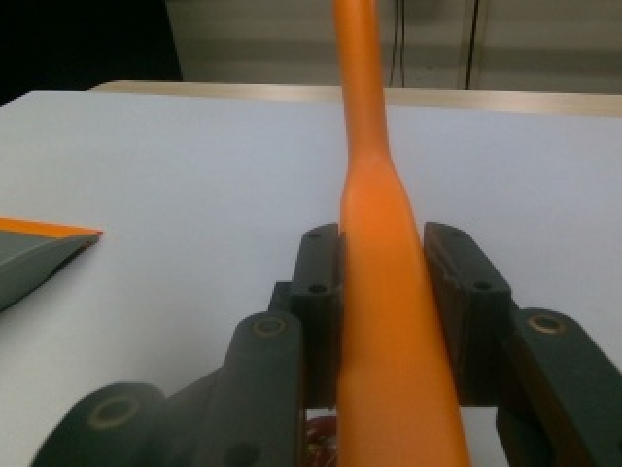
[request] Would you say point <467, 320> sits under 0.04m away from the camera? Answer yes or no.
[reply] no
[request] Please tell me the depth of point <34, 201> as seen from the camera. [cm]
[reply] 29cm
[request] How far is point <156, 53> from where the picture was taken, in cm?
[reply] 116cm
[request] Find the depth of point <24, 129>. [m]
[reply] 0.39m
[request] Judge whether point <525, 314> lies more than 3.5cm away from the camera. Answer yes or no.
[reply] yes
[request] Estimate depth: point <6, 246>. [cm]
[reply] 24cm
